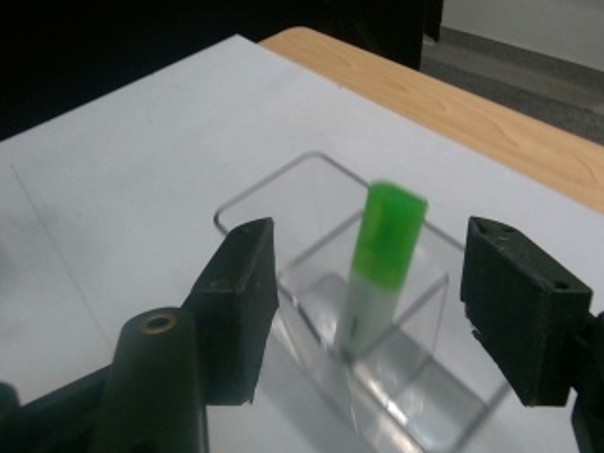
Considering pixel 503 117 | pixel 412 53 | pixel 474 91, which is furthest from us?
pixel 474 91

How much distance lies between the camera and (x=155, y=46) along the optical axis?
89.4 cm

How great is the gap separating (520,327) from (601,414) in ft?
0.06

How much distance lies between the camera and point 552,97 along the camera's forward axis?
54.51 inches

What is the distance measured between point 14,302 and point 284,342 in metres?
0.20

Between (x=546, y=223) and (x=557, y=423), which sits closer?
(x=557, y=423)

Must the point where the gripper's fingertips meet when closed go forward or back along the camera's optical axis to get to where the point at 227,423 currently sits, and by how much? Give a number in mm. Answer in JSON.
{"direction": "forward", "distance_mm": 107}

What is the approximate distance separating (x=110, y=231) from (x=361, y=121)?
0.23m

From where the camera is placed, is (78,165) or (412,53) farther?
(412,53)

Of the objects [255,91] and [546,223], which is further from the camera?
[255,91]

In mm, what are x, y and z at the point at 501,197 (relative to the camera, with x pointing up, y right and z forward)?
(22, 149, 295)

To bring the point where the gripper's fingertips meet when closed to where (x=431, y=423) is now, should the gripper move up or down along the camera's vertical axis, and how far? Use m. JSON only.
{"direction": "down", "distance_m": 0.090}

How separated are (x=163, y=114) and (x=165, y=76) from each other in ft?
0.27

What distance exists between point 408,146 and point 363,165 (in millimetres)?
45

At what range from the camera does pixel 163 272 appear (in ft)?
0.97

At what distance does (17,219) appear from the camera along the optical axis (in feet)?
1.17

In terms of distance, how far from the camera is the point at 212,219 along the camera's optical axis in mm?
323

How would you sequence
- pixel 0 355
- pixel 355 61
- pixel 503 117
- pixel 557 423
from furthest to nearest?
pixel 355 61, pixel 503 117, pixel 0 355, pixel 557 423

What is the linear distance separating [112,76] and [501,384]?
2.923 feet

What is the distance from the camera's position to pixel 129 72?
34.36 inches

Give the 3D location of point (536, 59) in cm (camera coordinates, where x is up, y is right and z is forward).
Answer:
(62.1, 87.3, 145.2)

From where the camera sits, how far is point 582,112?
1308mm

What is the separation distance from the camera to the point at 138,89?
475 mm

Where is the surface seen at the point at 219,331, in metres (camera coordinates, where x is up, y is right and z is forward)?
(-0.019, -0.015, 0.075)

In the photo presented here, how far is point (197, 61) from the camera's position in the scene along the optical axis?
49.9 cm

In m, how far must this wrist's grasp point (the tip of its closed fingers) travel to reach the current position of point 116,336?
0.21

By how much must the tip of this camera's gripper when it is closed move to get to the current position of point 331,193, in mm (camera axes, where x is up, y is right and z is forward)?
(28, 0, 130)
